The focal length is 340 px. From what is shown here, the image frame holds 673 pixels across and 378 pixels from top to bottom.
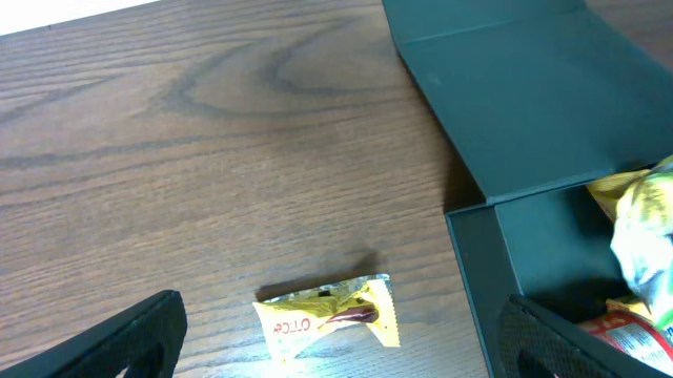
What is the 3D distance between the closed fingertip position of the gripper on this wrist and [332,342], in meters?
0.211

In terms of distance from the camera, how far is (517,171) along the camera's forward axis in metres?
0.232

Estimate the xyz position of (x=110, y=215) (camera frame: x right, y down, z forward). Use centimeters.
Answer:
(-19.4, 2.2, 28.9)

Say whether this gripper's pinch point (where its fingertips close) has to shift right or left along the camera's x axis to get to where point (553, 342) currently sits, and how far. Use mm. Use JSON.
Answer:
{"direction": "right", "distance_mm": 46}

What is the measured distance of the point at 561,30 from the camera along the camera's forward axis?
314 millimetres

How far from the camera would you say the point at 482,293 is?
27.1 cm

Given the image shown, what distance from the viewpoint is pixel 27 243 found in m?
0.282

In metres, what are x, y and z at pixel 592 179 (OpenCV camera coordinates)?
(0.171, -0.007, 0.228)

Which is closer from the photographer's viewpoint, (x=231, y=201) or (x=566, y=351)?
(x=566, y=351)

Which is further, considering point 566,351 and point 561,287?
point 561,287

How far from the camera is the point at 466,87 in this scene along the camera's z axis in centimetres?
28.3

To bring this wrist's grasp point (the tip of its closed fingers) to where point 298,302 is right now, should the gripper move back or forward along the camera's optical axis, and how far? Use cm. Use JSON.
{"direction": "forward", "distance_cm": 17.5}

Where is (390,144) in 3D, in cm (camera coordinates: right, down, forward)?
(4.7, -4.1, 31.1)

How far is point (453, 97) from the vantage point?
277 millimetres

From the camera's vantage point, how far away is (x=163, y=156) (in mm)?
299

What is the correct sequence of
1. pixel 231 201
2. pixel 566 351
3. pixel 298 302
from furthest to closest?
pixel 231 201 > pixel 298 302 > pixel 566 351

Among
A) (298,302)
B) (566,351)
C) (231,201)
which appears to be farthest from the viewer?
(231,201)

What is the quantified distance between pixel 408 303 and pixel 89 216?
282 millimetres

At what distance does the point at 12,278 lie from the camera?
0.911ft

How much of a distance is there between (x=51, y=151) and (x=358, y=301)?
0.293m

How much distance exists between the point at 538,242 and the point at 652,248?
3.38 inches

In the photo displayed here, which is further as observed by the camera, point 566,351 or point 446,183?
point 446,183

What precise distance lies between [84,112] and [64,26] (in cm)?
8.7

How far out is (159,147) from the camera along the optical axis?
300mm

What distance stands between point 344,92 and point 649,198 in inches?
9.43

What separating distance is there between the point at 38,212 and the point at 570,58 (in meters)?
0.475

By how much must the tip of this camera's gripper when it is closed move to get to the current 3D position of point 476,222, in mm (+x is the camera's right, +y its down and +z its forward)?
(105, -9, 160)
